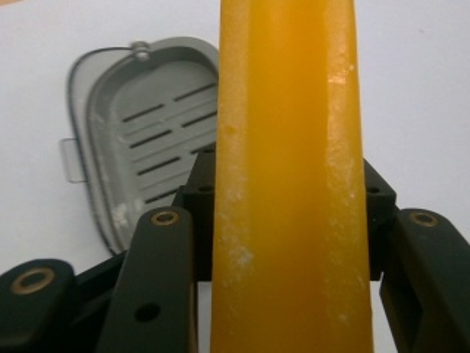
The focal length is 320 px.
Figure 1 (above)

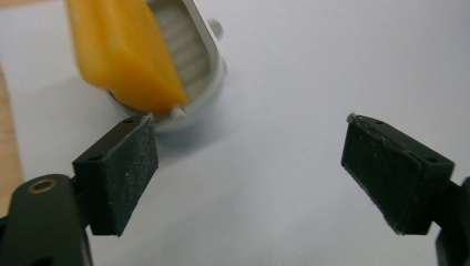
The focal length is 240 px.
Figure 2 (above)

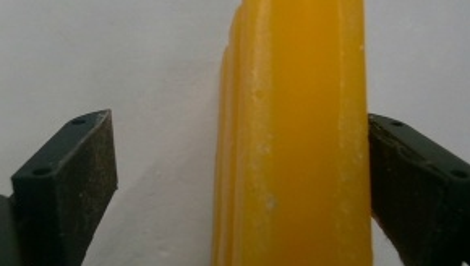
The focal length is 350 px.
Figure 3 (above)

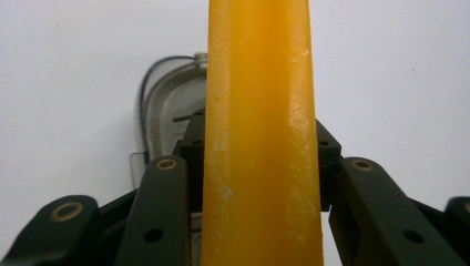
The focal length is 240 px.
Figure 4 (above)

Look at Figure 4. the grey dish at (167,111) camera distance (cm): 14.7
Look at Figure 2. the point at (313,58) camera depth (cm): 27.0
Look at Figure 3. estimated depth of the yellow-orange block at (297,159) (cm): 7.9
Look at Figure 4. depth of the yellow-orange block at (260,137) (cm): 7.2
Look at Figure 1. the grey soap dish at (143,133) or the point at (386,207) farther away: grey soap dish at (143,133)
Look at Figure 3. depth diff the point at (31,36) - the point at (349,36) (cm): 5.7
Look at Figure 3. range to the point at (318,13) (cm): 8.8
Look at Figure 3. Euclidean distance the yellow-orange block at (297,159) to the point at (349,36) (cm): 3.3
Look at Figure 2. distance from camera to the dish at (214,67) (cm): 18.2
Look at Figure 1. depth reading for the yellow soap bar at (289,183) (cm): 7.1
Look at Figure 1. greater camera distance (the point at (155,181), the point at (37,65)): point at (37,65)
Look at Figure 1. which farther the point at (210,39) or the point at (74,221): point at (210,39)
